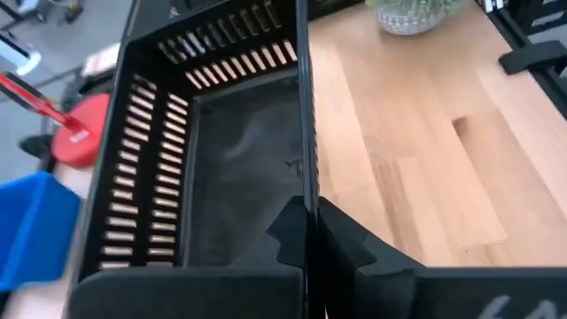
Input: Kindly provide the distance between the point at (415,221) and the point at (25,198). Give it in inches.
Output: 21.7 in.
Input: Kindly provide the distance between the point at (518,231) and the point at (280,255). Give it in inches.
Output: 10.6 in.
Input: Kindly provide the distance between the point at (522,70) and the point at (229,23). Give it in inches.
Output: 12.5 in.
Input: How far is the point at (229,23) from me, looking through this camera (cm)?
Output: 15.8 cm.
